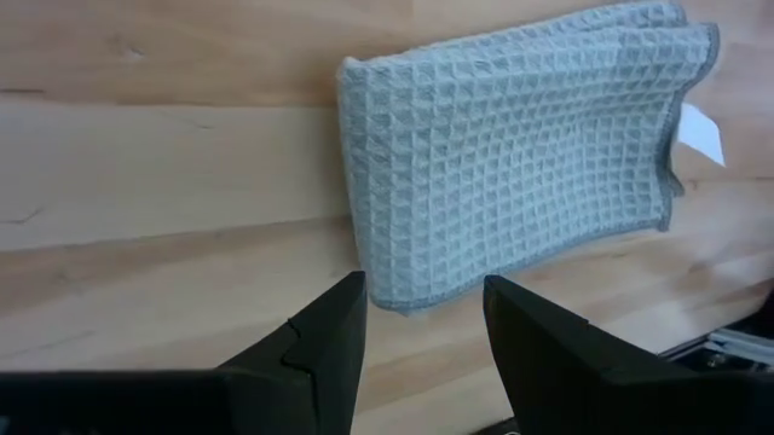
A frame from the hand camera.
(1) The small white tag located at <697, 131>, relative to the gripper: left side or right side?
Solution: Right
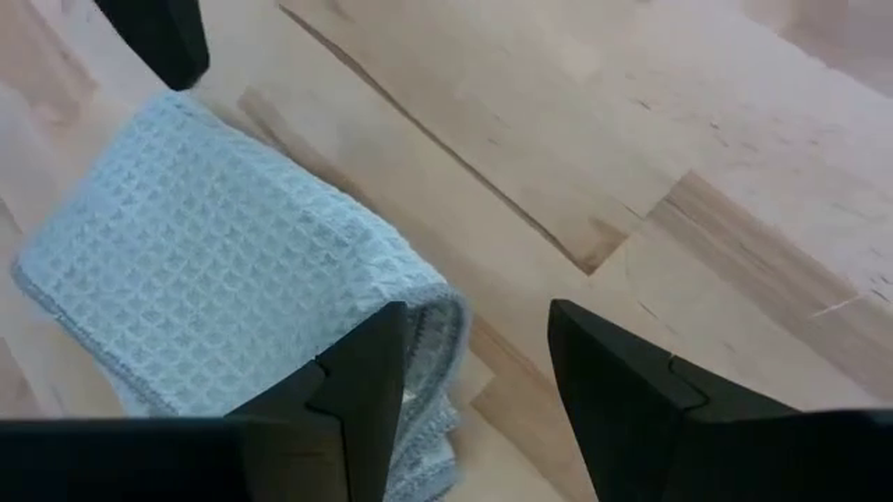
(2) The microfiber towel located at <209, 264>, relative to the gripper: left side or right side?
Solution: Left
